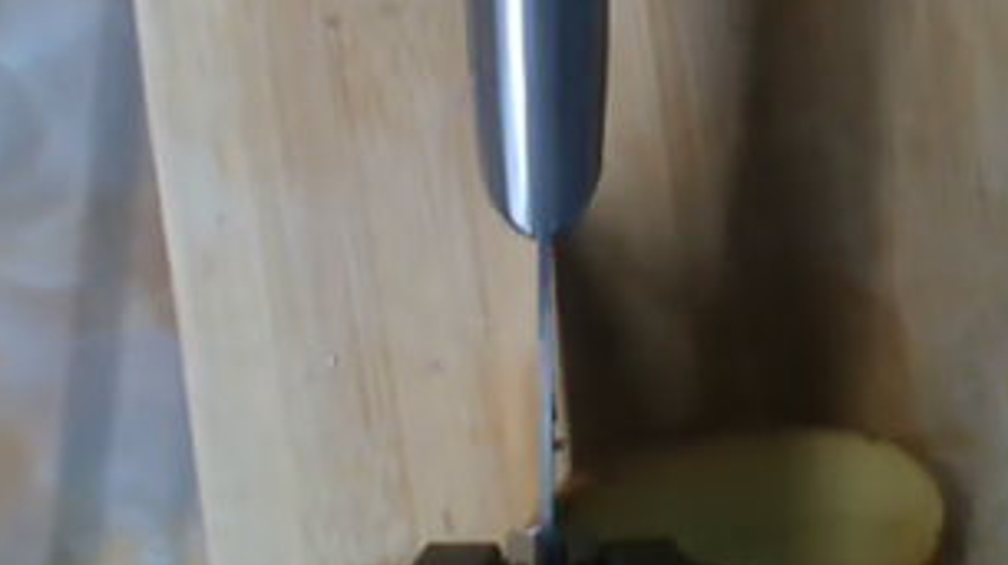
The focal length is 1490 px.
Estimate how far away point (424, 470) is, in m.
0.282
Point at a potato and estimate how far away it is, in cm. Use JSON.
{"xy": [804, 510], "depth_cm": 28.5}
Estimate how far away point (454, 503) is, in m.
0.283
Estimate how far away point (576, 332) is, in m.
0.285
